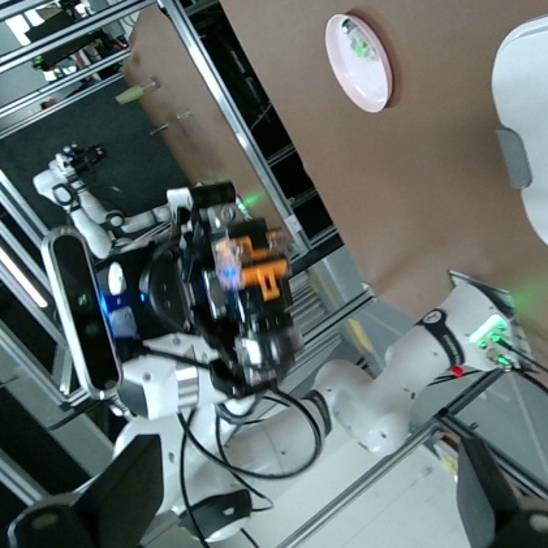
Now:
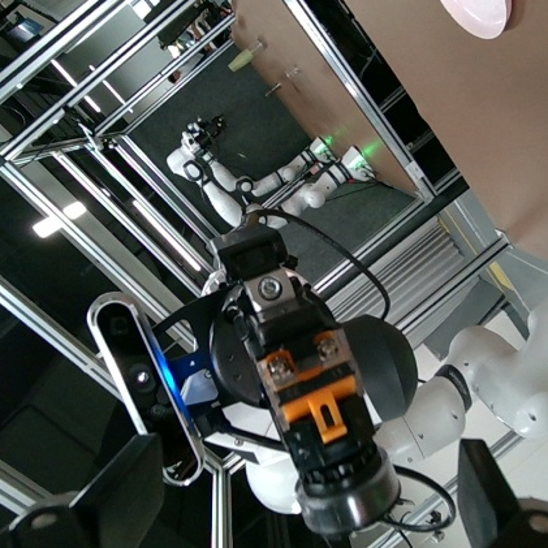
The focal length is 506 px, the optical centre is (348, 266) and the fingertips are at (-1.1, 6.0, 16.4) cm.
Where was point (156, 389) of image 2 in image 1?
[93, 312]
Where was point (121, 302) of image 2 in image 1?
[75, 236]
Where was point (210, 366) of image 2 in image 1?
[135, 302]
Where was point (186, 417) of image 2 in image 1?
[113, 342]
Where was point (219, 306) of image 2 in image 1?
[150, 256]
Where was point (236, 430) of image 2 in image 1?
[155, 352]
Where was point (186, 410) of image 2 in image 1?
[113, 338]
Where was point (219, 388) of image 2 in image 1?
[141, 323]
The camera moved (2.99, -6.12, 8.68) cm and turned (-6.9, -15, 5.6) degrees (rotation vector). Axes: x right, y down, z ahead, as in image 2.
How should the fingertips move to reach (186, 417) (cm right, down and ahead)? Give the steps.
In image 1: (113, 342)
Lens distortion: small
Corrected for the turn = (113, 342) rotated by (6.9, 15, -5.6) degrees = (266, 291)
Disparity in y = 291 - 417 = -126 px
Pixels from centre = 291 - 266 = 25 px
Depth = (focal length * move down - pixels from centre * move ahead) / disparity = (506 * (-6.12) - 25 * 8.68) / (-126) = (-3096.72 - 217) / (-126) = -3313.72 / (-126) = 26.3 cm
Right of the camera = (x - centre x) * depth / focal length = (186 - 348) * 26.3 / 506 = -8.4 cm
Down from the camera = (y - centre y) * depth / focal length = (417 - 266) * 26.3 / 506 = 7.8 cm
From the fingertips = (right, down, depth) - fingertips = (-8.4, 7.8, 26.3) - (-1.1, 6.0, 16.4) = (-7.3, 1.8, 9.9) cm
Between the fingers? no
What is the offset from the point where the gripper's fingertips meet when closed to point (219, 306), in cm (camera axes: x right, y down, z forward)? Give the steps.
In image 1: (150, 256)
Lens distortion: small
Corrected for the turn = (150, 256) rotated by (6.9, 15, -5.6) degrees = (288, 209)
Disparity in y = 209 - 306 = -97 px
Pixels from centre = 209 - 266 = -57 px
Depth = (focal length * move down - pixels from centre * move ahead) / disparity = (506 * (-6.12) - (-57) * 8.68) / (-97) = (-3096.72 - (-494.76)) / (-97) = -2601.96 / (-97) = 26.8 cm
Right of the camera = (x - centre x) * depth / focal length = (219 - 348) * 26.8 / 506 = -6.8 cm
Down from the camera = (y - centre y) * depth / focal length = (306 - 266) * 26.8 / 506 = 2.1 cm
From the fingertips = (right, down, depth) - fingertips = (-6.8, 2.1, 26.8) - (-1.1, 6.0, 16.4) = (-5.7, -3.9, 10.4) cm
Between the fingers? no
